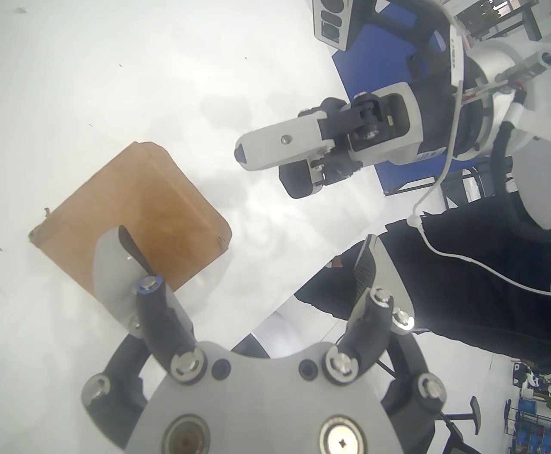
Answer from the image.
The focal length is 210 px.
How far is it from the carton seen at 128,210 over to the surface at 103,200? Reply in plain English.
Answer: The 3D distance between the carton seen at 128,210 and the surface at 103,200 comes to 13 millimeters.
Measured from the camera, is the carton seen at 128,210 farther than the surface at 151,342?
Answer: yes
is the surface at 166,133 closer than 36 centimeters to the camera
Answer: yes
